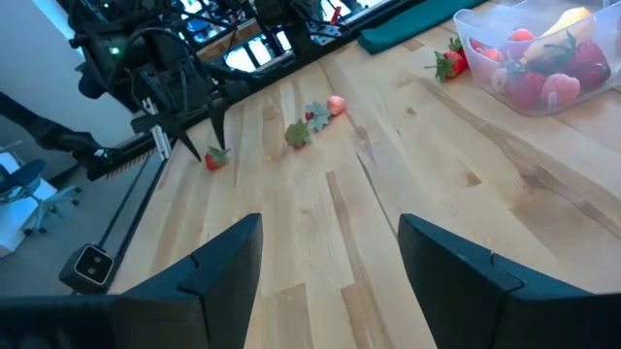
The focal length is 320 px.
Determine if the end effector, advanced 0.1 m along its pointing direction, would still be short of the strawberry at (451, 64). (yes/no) yes
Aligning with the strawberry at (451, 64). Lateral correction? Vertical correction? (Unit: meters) right: 0.166; up: 0.047
